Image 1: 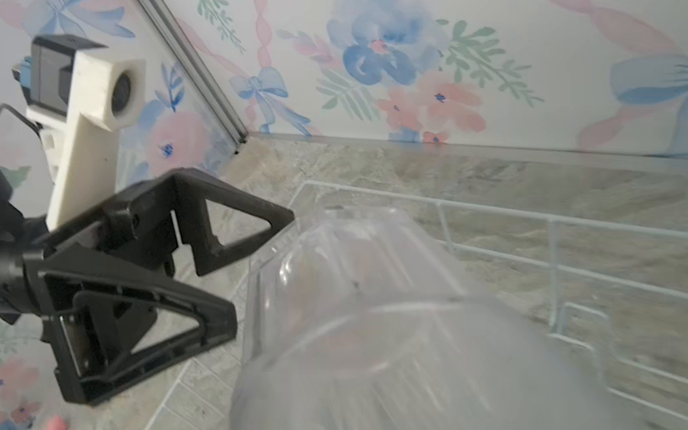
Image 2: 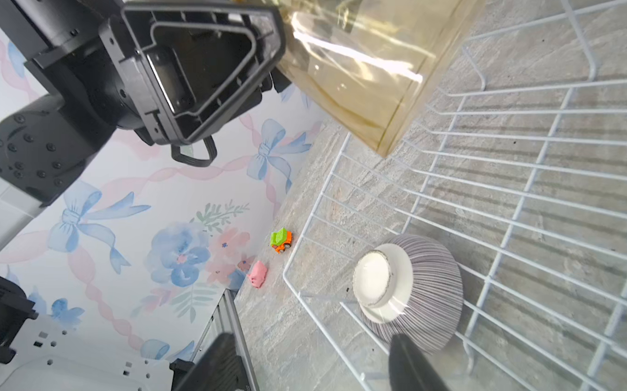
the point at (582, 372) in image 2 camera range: 0.222m
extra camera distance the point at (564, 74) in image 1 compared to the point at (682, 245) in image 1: 0.068m
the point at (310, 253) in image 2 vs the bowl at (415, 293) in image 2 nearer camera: the bowl at (415, 293) in image 2
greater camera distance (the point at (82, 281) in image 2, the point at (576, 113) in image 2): the point at (82, 281) in image 2
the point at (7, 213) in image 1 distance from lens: 0.214m
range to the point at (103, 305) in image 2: 0.687m
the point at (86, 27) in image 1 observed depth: 0.647m
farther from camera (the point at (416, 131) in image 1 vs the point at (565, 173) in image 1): the point at (416, 131) in image 1
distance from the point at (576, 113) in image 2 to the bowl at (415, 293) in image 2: 0.198m
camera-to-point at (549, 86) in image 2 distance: 0.299m
